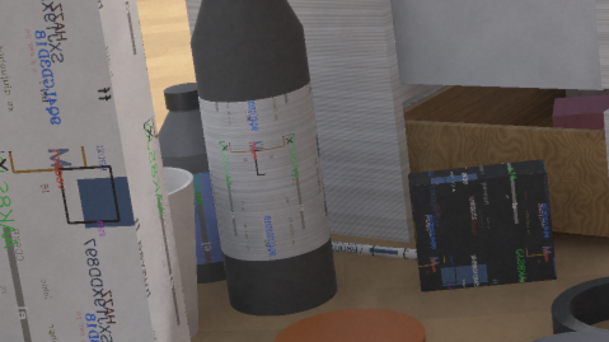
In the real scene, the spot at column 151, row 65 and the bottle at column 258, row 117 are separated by 896 mm, point to point.
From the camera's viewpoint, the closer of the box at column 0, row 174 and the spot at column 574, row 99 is the box at column 0, row 174.
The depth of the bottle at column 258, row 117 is 939 mm.
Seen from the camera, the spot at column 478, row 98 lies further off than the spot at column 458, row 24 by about 173 mm.
